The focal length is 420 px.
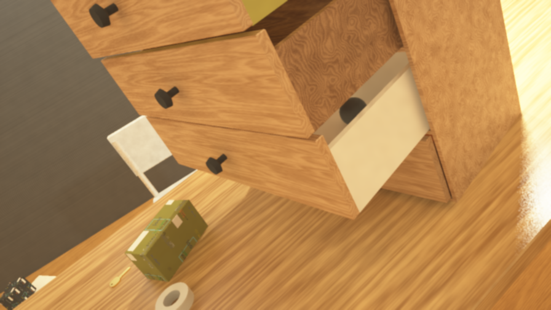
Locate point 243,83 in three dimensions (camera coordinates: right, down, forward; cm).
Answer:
(-3.3, -7.3, 42.9)

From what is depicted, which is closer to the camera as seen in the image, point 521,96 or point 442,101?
point 442,101

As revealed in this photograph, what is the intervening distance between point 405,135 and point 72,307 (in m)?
0.72

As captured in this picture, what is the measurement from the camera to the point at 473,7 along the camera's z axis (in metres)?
0.56

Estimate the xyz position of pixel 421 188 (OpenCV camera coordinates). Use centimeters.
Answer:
(21.5, 4.9, 61.6)

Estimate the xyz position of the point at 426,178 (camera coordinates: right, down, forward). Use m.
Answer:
(0.214, 0.034, 0.593)

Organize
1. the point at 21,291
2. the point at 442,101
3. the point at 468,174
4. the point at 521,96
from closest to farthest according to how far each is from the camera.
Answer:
the point at 442,101
the point at 468,174
the point at 521,96
the point at 21,291

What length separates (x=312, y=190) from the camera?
1.634 ft

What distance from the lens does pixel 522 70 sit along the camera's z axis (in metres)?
0.79

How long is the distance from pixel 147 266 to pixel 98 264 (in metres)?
0.23

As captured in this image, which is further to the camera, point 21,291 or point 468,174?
point 21,291

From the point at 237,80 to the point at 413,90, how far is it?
226mm

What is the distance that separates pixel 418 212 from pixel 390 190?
0.240 ft

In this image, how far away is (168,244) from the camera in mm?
757

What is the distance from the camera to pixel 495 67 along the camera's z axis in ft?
2.03

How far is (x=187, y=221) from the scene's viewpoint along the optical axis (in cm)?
79.7

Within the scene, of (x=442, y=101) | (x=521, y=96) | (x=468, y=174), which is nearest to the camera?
(x=442, y=101)

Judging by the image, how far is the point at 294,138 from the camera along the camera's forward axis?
0.45 meters

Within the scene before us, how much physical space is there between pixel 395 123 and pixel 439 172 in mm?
126

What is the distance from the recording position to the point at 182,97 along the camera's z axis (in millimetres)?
565

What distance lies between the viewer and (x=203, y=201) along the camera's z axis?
927 mm

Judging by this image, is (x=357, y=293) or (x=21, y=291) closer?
(x=357, y=293)

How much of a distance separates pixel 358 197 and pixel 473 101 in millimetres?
252
